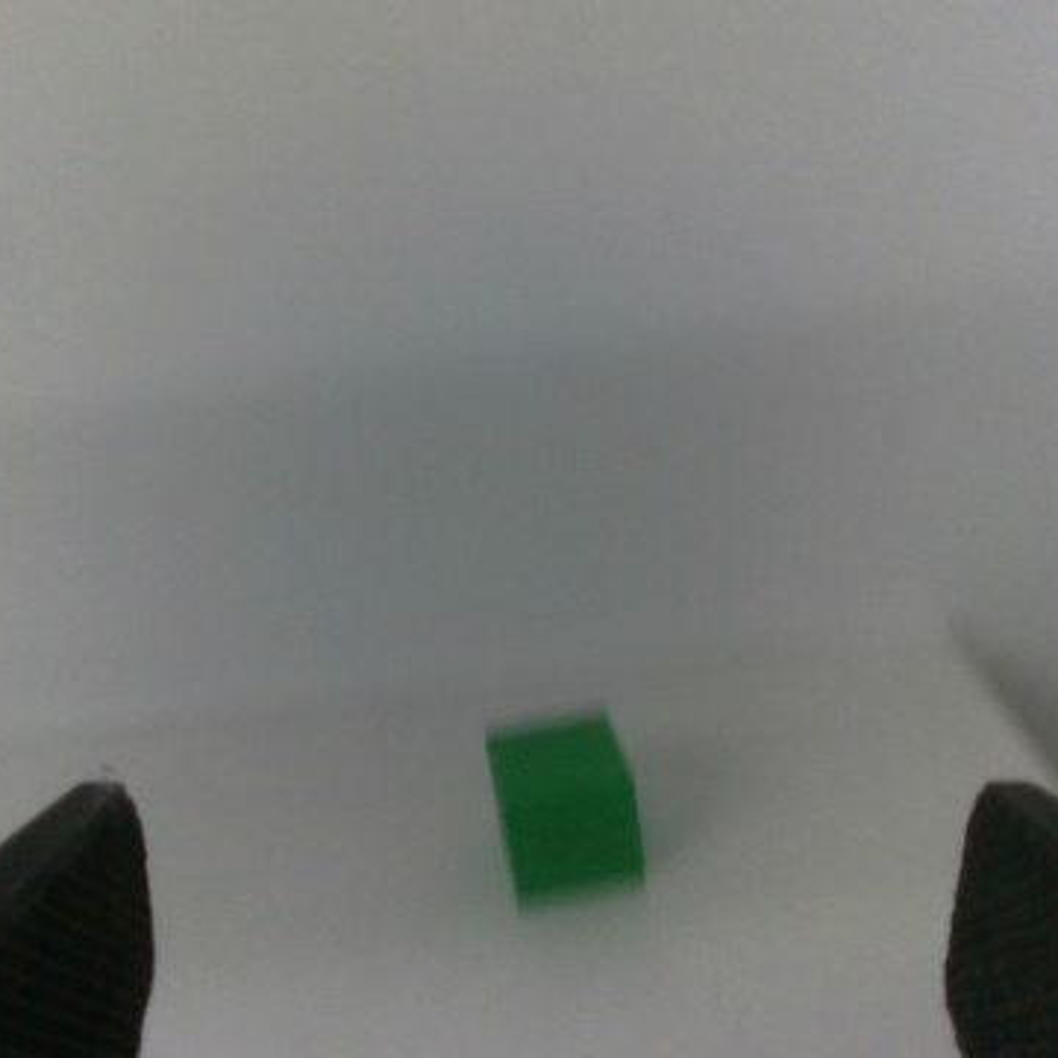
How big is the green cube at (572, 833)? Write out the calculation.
Actual size ≈ 6.7 cm
Edges: (551, 719), (585, 898)
Apparent size = √((585 − 551)² + (898 − 719)²) = 182 px
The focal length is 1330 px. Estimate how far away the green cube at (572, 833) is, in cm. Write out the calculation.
Depth = focal length × actual size / apparent size = 1330 × 6.7 / 182 = 49.0 cm
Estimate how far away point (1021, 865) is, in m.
0.105
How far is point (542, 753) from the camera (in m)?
0.490
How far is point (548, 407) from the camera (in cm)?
59.5
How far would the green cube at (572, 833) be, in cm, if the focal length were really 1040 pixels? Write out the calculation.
Depth = focal length × actual size / apparent size = 1040 × 6.7 / 182 = 38.3 cm
